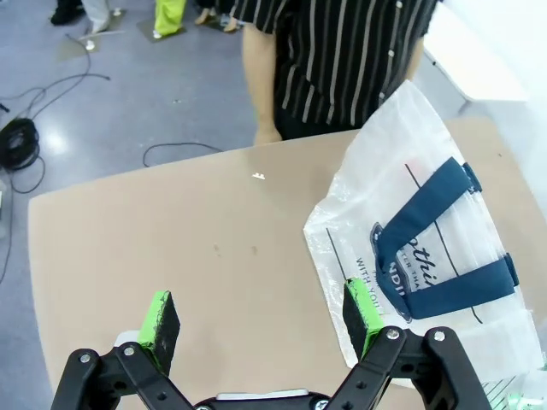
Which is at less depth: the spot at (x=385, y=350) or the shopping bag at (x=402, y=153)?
spot at (x=385, y=350)
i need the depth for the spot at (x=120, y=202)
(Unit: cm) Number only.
47.5
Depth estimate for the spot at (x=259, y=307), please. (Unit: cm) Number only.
44.4
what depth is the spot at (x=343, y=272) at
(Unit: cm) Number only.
49.0
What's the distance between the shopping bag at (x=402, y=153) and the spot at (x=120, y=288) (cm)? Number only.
43.9
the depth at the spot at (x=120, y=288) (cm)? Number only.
41.7
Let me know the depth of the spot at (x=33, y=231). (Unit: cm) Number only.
41.9
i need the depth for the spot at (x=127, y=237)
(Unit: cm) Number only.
45.2
